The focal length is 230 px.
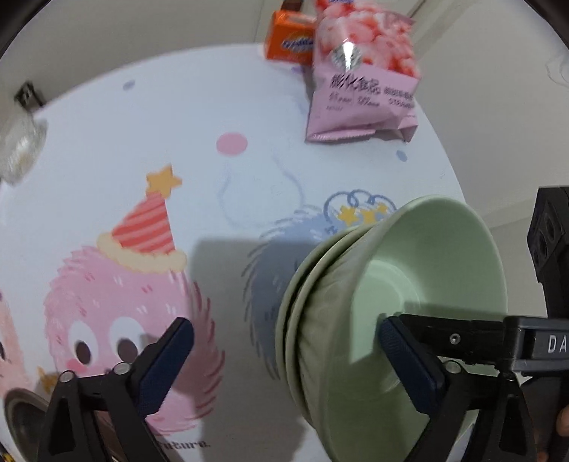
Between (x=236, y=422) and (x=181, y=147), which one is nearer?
(x=236, y=422)

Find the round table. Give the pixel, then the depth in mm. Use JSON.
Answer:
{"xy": [248, 113], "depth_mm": 181}

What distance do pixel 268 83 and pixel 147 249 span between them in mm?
184

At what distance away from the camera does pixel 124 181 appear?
0.144 metres

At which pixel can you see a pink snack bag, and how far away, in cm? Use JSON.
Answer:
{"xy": [361, 83], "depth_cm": 15.4}

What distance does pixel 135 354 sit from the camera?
118 mm

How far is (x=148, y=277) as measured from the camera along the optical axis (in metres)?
0.133

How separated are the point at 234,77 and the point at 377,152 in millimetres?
156

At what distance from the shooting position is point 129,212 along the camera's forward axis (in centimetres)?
14.0

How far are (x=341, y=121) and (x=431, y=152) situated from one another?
0.423 ft

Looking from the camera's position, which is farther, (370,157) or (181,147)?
(370,157)

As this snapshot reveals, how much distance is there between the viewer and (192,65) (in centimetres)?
18.5

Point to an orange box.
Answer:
[289,41]

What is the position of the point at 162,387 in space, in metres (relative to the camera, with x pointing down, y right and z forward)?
(0.061, -0.049, 0.068)

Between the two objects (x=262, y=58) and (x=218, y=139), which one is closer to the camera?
(x=218, y=139)

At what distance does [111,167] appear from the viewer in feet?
0.471

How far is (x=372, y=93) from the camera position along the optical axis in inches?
6.31

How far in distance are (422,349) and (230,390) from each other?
123 mm

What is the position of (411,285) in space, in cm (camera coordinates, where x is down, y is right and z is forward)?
(3.5, 8.5, 13.7)

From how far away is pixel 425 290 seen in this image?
0.439 ft
